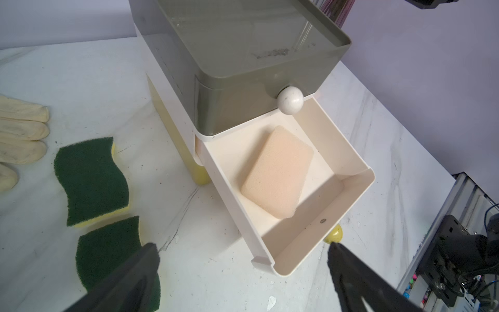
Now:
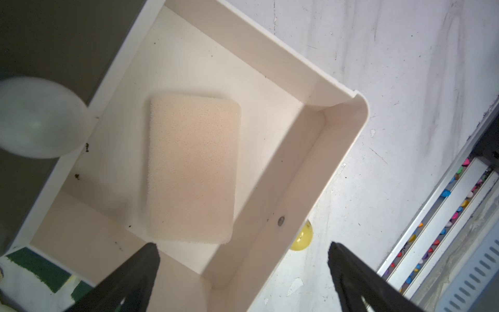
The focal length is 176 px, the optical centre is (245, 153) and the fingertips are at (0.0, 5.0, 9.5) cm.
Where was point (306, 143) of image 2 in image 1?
[333, 193]
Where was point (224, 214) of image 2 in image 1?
[293, 199]
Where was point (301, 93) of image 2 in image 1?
[335, 165]
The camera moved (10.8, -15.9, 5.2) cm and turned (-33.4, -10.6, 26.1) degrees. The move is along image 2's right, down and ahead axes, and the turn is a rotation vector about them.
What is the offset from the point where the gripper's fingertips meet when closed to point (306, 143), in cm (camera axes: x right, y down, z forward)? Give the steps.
In image 1: (333, 193)
Lens distortion: small
With the camera's turn undone = (333, 193) rotated by (33.4, 10.6, -26.1) degrees = (377, 23)
Parallax in y = 23 - 143 = -120 px
Pixels from centre = 23 - 153 = -130 px
Depth = (focal length * move down - pixels from centre * move ahead) / parallax = (176 * (-15.9) - (-130) * 5.2) / (-120) = (-2798.4 - (-676)) / (-120) = -2122.4 / (-120) = 17.7 cm
Right of the camera = (x - centre x) * depth / focal length = (306 - 245) * 17.7 / 176 = 6.1 cm
Down from the camera = (y - centre y) * depth / focal length = (143 - 153) * 17.7 / 176 = -1.0 cm
Offset = (right, down, depth) - fingertips = (6.1, -1.0, 17.7) - (0.0, 5.0, 9.5) = (6.1, -6.0, 8.2) cm
If I closed now, would that point be between the fingertips? no
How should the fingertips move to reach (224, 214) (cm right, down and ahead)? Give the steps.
In image 1: (293, 199)
Lens distortion: small
With the camera's turn undone = (293, 199) rotated by (33.4, 10.6, -26.1) degrees = (327, 57)
Parallax in y = 57 - 214 = -157 px
Pixels from centre = 57 - 153 = -96 px
Depth = (focal length * move down - pixels from centre * move ahead) / parallax = (176 * (-15.9) - (-96) * 5.2) / (-157) = (-2798.4 - (-499.2)) / (-157) = -2299.2 / (-157) = 14.6 cm
Right of the camera ≈ -1.7 cm
Down from the camera ≈ 4.8 cm
Offset = (right, down, depth) - fingertips = (-1.7, 4.8, 14.6) - (0.0, 5.0, 9.5) = (-1.7, -0.2, 5.1) cm
If I closed now, would that point be between the fingertips? no
